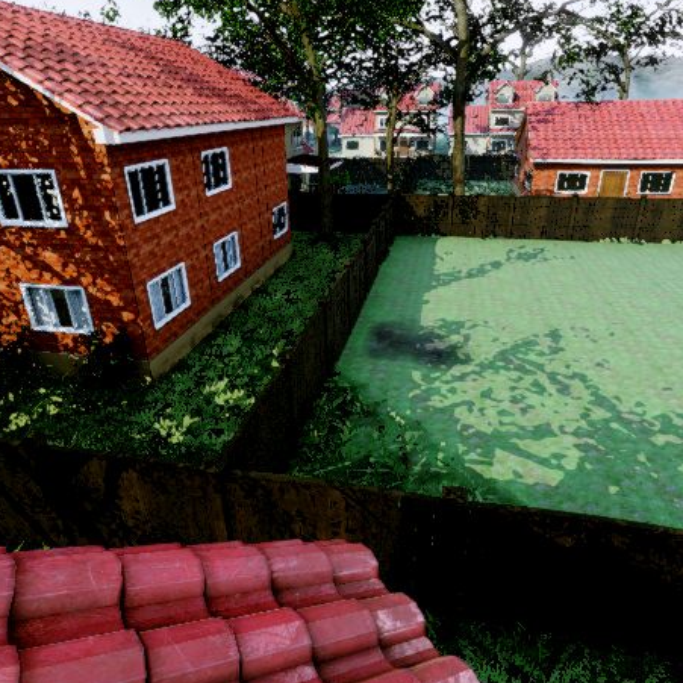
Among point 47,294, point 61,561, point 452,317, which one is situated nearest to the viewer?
point 61,561

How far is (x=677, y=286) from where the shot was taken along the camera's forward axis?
19.9m

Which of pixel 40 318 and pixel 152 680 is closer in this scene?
pixel 152 680

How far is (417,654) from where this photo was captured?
3.34 m

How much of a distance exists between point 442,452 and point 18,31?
580 inches

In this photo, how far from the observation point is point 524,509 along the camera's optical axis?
20.7 ft

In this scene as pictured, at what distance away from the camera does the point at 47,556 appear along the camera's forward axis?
9.11 feet

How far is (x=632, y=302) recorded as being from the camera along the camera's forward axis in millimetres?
18525

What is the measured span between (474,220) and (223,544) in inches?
1045

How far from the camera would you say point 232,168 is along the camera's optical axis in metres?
17.5

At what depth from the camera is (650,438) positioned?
11258 millimetres

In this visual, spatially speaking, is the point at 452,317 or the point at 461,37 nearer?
the point at 452,317

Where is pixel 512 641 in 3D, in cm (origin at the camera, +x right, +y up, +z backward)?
(244, -425, -712)

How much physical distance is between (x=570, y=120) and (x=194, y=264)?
29224 millimetres

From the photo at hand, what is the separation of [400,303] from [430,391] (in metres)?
6.35

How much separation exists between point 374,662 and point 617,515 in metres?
8.04

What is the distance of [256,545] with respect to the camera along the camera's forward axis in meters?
3.70

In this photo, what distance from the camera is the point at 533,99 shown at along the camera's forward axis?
60.4 meters

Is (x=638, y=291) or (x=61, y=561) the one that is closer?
(x=61, y=561)

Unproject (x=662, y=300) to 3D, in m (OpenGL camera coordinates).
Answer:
(12.43, 1.62, -18.59)

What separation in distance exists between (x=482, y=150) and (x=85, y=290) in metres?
62.9

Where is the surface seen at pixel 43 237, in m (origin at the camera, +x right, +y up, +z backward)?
(-7.69, 2.72, -12.43)

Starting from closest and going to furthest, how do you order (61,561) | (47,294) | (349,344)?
(61,561) < (47,294) < (349,344)
